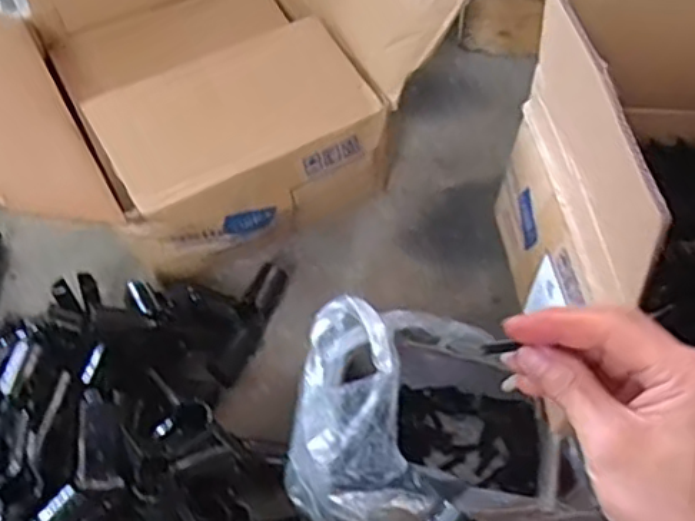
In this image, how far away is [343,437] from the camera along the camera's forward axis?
0.636 m

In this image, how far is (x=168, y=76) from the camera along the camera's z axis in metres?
0.835

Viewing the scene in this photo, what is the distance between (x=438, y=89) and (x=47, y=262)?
533 millimetres

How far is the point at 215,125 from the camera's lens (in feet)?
2.638

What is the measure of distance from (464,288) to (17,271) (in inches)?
19.02

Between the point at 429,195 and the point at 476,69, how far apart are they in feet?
0.758

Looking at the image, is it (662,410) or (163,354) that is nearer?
(662,410)

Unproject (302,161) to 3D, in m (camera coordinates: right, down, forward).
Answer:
(-0.045, -0.100, 0.820)

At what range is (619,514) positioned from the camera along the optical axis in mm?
343

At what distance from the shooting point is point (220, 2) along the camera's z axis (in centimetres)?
98.9

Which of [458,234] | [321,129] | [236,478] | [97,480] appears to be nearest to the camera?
[97,480]

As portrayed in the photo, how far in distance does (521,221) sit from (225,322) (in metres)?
0.306

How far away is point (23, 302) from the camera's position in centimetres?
85.3

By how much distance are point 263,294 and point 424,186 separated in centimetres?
24.7

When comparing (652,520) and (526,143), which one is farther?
(526,143)

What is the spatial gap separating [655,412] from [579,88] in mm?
322

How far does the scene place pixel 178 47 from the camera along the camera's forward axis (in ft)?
3.246

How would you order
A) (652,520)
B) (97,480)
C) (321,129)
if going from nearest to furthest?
1. (652,520)
2. (97,480)
3. (321,129)

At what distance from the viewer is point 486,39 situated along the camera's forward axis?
3.237 ft

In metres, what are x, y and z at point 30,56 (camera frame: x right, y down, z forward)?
(-0.327, -0.210, 0.853)

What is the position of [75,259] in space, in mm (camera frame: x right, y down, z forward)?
(-294, 0, 883)

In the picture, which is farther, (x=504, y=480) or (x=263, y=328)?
(x=263, y=328)

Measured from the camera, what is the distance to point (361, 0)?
0.879 meters
